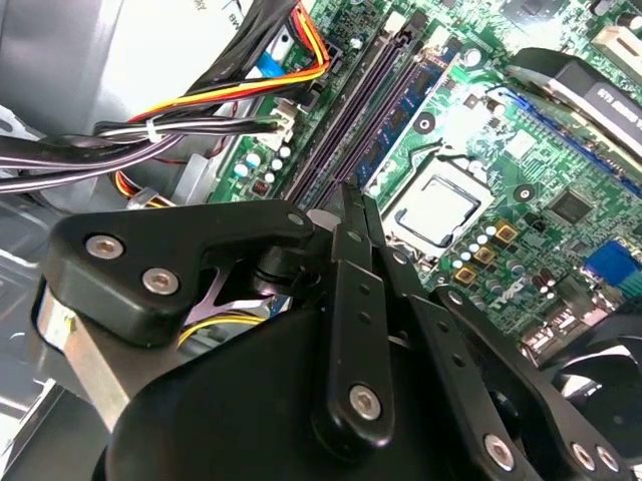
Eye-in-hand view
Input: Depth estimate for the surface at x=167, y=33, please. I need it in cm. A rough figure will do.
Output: 21
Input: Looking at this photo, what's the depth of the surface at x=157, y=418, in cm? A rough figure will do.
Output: 6
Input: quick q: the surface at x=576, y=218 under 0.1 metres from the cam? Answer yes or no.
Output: No
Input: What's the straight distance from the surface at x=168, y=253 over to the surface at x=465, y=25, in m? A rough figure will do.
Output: 0.18
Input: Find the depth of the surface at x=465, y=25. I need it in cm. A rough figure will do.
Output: 19
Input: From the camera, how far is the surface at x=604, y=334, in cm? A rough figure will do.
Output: 21
